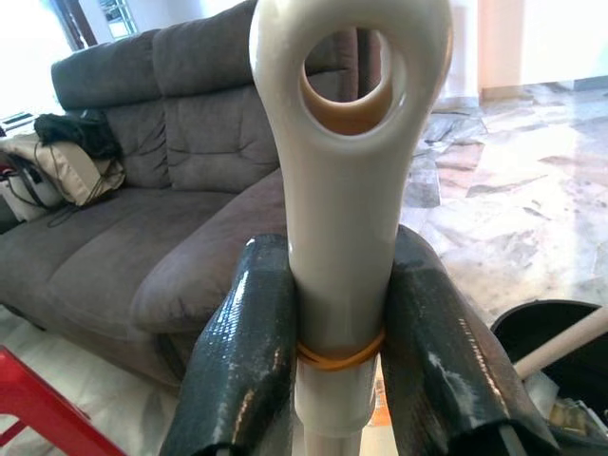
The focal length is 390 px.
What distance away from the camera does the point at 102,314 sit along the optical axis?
2.942 ft

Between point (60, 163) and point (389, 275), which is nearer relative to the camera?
point (389, 275)

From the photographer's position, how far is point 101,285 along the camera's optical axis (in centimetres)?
93.5

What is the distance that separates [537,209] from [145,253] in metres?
1.412

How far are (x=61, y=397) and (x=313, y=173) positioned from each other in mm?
1090

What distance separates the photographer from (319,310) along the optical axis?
7.5 centimetres

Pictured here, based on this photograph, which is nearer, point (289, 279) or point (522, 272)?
point (289, 279)

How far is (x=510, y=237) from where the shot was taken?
54.82 inches

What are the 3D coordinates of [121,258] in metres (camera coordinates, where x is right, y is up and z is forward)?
(-0.462, -0.080, 0.972)

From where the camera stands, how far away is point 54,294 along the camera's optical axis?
1031 millimetres

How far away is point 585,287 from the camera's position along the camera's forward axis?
1124 millimetres

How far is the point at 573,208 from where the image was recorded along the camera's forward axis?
57.04 inches

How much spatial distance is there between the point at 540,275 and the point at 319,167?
1.364 metres

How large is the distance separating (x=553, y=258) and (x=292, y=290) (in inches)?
56.53

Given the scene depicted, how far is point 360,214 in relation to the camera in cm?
6.4

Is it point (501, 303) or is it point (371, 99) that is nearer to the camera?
point (371, 99)

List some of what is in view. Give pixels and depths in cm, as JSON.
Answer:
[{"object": "broom handle", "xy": [347, 190], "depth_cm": 6.1}]

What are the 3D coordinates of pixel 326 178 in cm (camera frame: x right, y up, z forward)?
(0.3, 0.8, 6.1)
